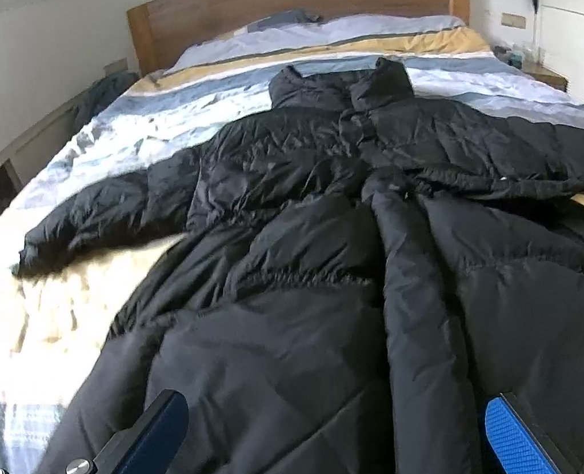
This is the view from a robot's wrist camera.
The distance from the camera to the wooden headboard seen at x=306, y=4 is 1.599 m.
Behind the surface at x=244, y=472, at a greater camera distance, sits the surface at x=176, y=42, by 1.570 m.
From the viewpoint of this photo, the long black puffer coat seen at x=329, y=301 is 0.223 m away.
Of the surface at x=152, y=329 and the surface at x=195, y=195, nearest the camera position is the surface at x=152, y=329.
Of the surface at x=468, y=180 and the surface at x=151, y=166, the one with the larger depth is the surface at x=151, y=166.
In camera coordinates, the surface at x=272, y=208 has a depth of 0.388 m.
